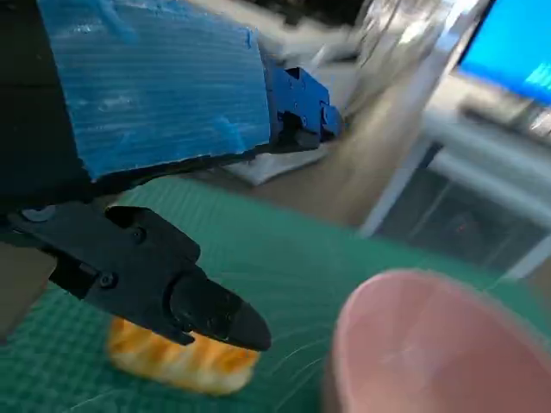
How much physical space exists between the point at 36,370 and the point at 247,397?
5.93 inches

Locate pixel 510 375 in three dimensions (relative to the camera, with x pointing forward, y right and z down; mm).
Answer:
(272, 191, 137)

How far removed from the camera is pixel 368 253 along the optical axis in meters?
0.459

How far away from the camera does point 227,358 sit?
24.9 centimetres

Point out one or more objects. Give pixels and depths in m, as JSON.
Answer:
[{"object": "bread", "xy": [173, 362], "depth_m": 0.240}]

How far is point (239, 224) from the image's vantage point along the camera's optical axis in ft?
1.361

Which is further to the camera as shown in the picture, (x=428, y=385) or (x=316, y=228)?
(x=316, y=228)

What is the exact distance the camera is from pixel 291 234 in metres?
0.434

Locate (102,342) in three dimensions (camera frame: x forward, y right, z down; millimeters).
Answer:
(257, -134, 105)

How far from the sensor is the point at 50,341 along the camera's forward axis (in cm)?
24.6

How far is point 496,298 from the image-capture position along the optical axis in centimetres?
47.1

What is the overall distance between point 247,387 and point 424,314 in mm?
173

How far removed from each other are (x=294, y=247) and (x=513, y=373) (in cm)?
24.0

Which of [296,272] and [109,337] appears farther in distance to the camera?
[296,272]

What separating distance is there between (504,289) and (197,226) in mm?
456

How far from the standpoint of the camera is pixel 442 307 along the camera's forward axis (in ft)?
1.007

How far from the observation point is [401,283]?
29.8 cm

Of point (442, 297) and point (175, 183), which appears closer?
point (442, 297)
